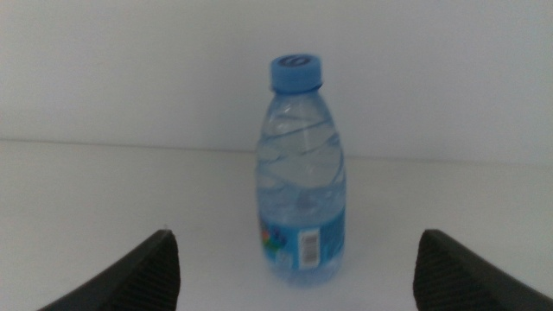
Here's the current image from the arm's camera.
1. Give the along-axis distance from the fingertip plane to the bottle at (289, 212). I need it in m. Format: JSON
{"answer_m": 0.137}
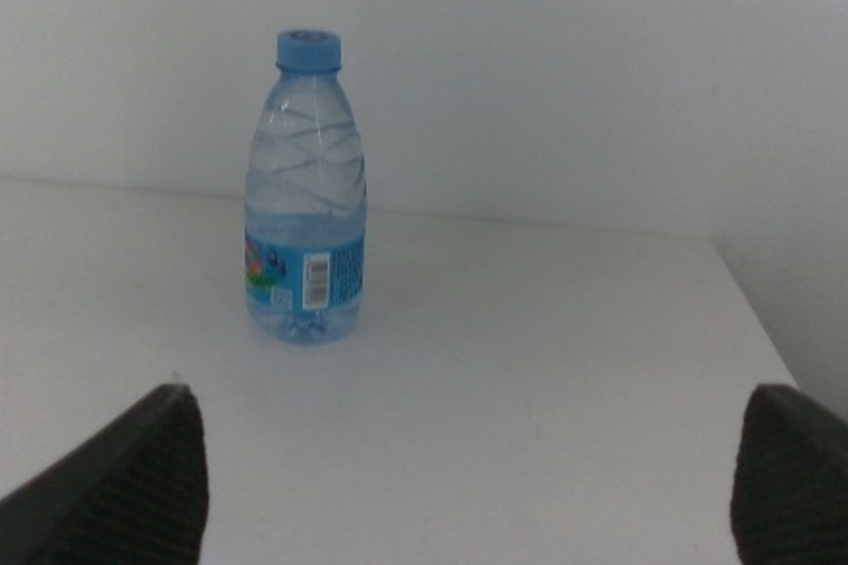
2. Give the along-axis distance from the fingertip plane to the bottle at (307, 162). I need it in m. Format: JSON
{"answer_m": 0.323}
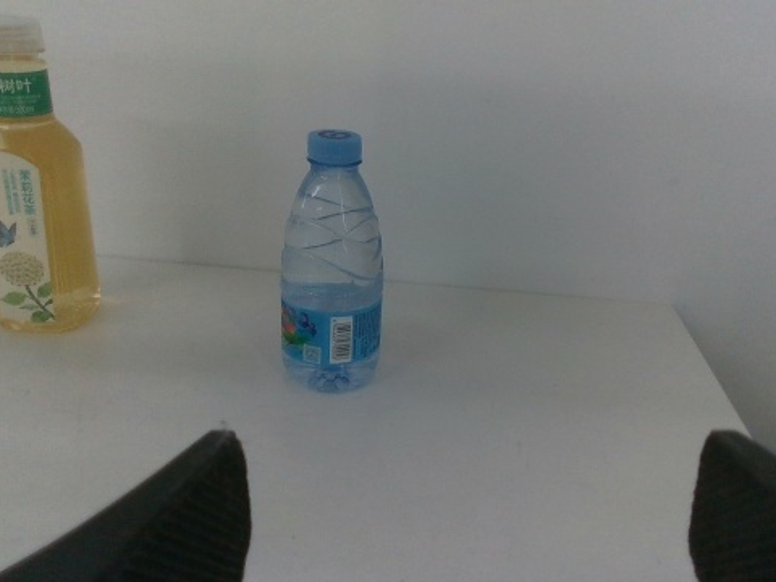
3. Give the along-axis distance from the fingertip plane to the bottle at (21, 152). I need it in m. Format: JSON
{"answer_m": 0.361}
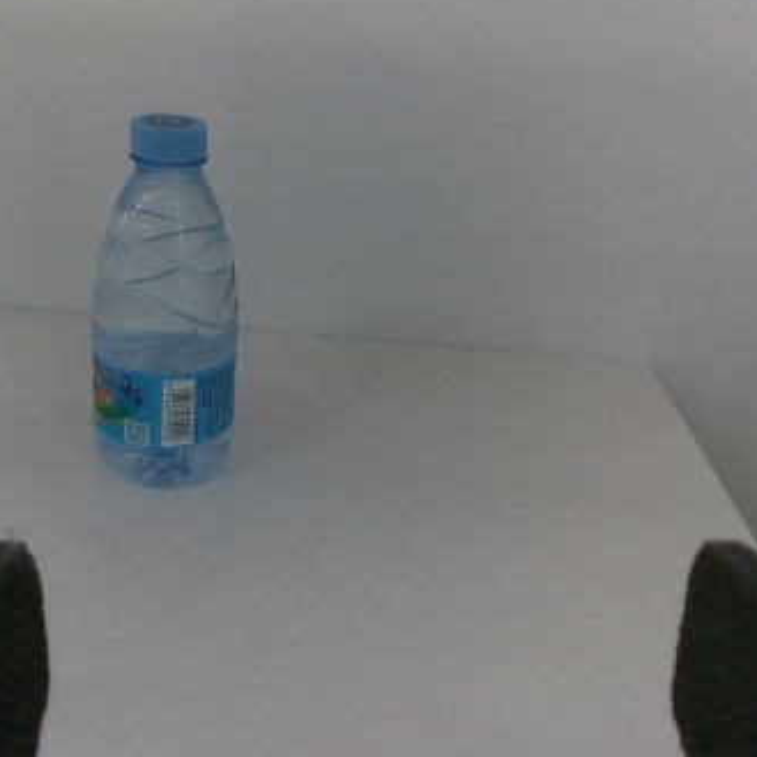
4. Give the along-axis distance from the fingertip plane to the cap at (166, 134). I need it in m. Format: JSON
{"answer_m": 0.327}
